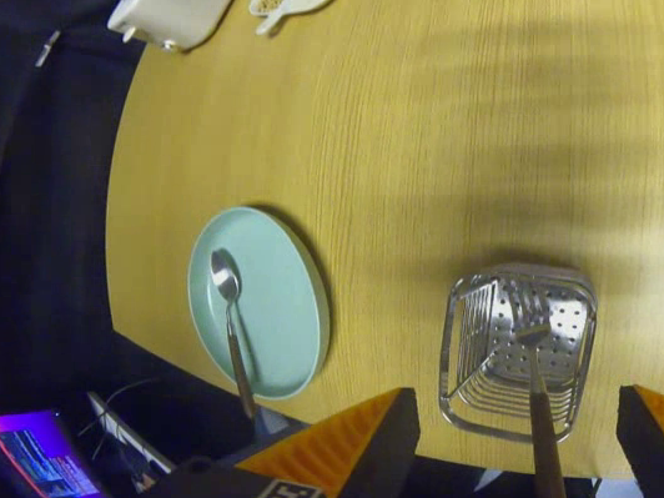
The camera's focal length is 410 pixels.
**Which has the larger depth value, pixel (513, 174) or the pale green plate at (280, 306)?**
The pale green plate at (280, 306)

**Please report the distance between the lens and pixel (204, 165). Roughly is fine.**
50 centimetres

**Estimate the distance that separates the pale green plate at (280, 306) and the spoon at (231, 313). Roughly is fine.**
8 centimetres

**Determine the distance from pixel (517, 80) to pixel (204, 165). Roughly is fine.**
39 centimetres

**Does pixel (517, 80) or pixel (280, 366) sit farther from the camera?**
Pixel (280, 366)

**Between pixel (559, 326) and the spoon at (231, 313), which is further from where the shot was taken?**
The spoon at (231, 313)

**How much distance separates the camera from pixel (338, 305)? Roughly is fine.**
37 centimetres

